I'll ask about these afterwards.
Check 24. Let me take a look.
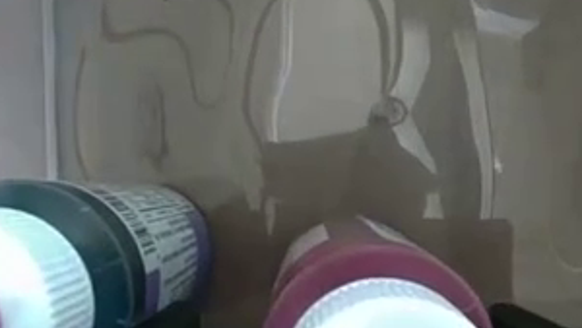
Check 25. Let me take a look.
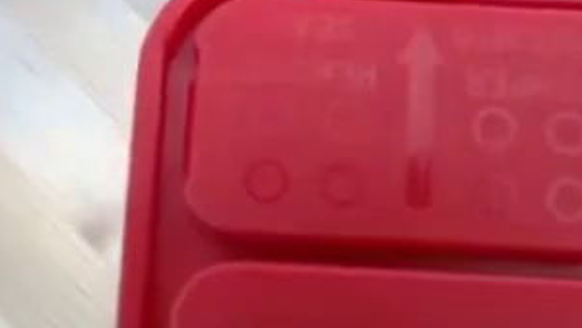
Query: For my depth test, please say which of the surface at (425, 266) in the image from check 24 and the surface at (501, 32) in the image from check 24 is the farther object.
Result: The surface at (501, 32) in the image from check 24.
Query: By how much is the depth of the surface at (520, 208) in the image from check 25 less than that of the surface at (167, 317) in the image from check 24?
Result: 0.045 meters.
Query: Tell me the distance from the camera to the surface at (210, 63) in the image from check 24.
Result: 0.173 meters.
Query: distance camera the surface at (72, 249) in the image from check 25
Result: 0.274 meters.
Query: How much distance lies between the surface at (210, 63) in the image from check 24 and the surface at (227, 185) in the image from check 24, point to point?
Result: 0.033 meters.
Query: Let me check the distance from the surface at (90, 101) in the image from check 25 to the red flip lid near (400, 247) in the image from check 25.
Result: 0.276 meters.
